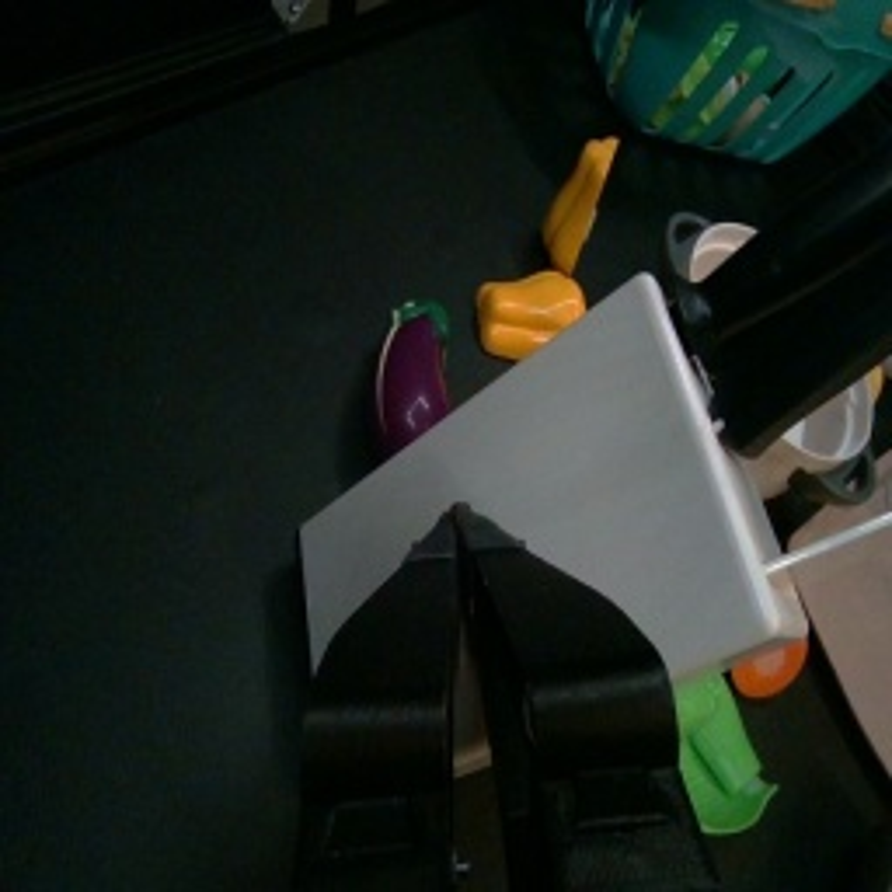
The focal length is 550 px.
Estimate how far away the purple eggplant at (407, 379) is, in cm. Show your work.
Actual size ≈ 2.8 cm
Endpoints: (378, 379), (444, 379)
Size in pixels = 444 - 378 = 66 px
Depth = focal length * actual size / size in pixels = 550 * 2.8 / 66 = 23.3 cm
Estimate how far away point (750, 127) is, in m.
0.41
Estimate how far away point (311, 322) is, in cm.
26.4
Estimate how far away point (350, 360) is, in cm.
26.2
